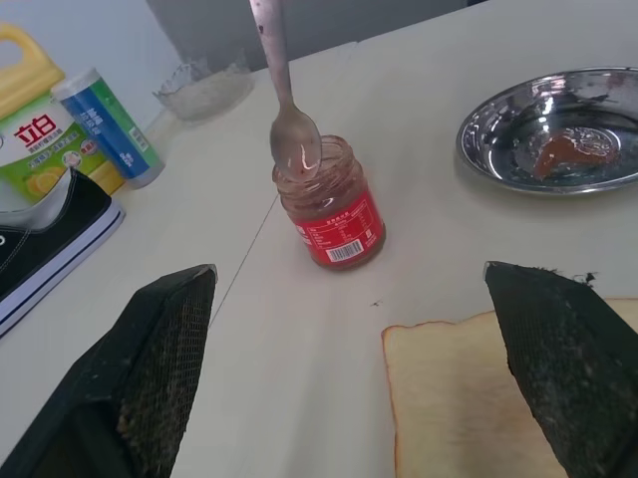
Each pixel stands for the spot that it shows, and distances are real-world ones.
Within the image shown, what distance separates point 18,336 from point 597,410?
0.471 m

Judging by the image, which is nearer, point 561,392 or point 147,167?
point 561,392

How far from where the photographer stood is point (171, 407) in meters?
0.071

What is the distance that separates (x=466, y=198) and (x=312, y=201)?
0.116 metres

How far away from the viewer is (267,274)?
30.0 cm

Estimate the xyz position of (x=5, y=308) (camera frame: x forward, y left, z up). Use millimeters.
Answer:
(388, 315, -67)

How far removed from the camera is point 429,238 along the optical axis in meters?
0.263

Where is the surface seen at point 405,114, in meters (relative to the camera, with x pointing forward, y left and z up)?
(0.389, -0.085, 0.127)

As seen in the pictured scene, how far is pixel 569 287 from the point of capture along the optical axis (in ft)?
0.244

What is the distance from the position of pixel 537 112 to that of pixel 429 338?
20.6cm

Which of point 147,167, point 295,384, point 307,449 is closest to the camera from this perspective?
point 307,449

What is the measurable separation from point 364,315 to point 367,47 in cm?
48.3

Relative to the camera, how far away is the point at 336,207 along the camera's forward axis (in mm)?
235

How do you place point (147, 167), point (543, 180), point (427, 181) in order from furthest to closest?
1. point (147, 167)
2. point (427, 181)
3. point (543, 180)

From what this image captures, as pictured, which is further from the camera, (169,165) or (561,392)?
(169,165)

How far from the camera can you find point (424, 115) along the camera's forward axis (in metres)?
0.374

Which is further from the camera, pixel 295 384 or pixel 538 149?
pixel 538 149

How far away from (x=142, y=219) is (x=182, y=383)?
0.426 metres

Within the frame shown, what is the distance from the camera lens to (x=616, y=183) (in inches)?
8.39

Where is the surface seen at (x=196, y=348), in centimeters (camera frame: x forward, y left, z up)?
(8.6, 2.7, -2.3)

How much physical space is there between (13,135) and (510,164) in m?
0.529

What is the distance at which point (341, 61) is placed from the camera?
0.577m

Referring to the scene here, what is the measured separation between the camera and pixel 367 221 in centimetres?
25.2
